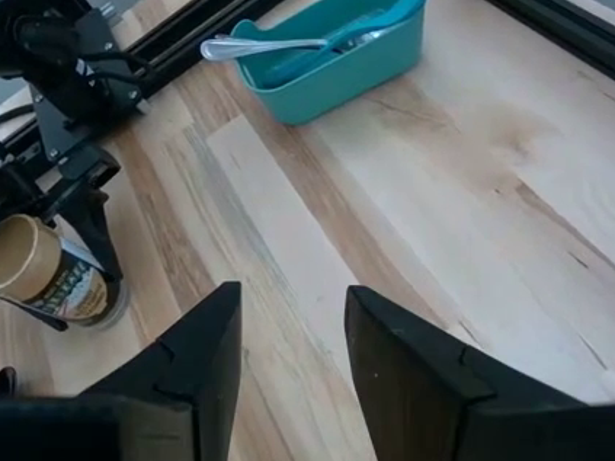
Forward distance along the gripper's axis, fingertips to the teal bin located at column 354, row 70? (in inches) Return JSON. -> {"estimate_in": 11.8}
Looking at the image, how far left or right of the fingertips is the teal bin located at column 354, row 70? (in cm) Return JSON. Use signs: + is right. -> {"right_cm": 7.0}
